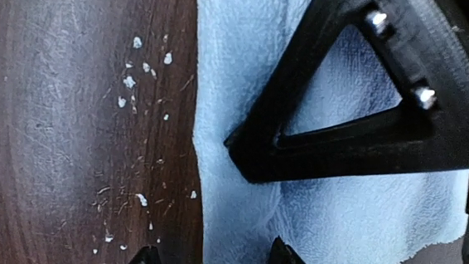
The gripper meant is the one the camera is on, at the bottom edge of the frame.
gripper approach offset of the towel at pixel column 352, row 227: 0.03 m
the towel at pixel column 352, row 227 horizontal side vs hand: right
